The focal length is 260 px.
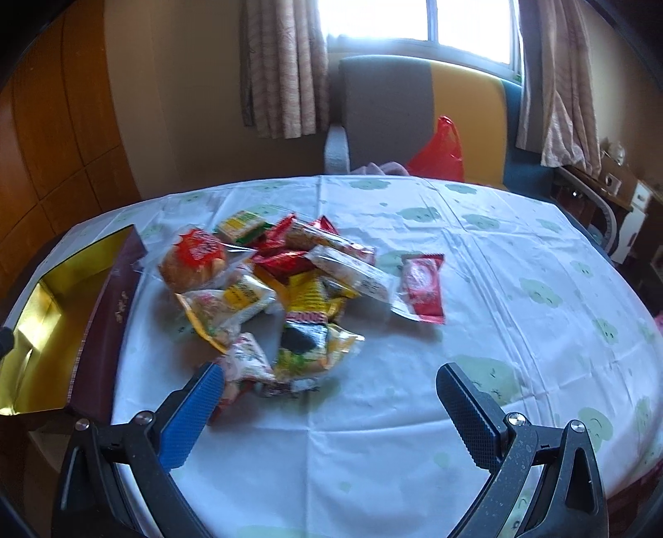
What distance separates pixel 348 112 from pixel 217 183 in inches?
36.64

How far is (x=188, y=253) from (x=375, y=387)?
20.8 cm

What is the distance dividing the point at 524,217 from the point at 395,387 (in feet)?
1.36

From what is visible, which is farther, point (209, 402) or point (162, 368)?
point (162, 368)

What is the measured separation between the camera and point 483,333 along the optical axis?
200 mm

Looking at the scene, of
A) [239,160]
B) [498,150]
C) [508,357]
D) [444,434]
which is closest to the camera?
[444,434]

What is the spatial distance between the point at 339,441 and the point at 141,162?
76.60 inches

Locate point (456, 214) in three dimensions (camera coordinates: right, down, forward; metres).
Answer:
(0.193, -0.113, 0.345)

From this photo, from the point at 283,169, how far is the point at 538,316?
138.1cm

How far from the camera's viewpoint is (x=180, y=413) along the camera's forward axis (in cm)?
6.8

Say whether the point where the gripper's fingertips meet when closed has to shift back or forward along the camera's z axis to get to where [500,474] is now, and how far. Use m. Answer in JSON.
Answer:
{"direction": "back", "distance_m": 0.090}

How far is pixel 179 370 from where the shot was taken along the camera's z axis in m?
0.18

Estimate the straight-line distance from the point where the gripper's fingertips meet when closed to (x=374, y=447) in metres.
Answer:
0.07

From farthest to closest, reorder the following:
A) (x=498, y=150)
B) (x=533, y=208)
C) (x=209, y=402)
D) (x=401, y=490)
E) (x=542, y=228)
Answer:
(x=498, y=150)
(x=533, y=208)
(x=542, y=228)
(x=401, y=490)
(x=209, y=402)

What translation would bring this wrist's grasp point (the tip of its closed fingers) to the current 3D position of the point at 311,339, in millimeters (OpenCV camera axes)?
(-14, 0, 49)

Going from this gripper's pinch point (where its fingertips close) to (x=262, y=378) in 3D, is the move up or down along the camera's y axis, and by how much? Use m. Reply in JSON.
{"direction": "down", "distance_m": 0.022}

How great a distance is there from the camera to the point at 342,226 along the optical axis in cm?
32.7

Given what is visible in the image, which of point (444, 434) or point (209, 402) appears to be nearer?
point (209, 402)

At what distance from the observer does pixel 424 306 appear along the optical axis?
0.21 meters

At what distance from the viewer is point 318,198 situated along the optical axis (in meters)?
0.39

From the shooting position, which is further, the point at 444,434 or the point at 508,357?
the point at 508,357

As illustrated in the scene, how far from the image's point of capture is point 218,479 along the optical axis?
123 mm

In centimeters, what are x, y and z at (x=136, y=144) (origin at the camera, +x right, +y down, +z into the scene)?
(-129.9, -96.8, 112.5)

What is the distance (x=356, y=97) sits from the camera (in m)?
0.81

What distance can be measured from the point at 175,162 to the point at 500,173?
6.039 feet

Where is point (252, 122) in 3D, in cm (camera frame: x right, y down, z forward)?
(-39.8, -86.2, 107.1)

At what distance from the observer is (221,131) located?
1.13 m
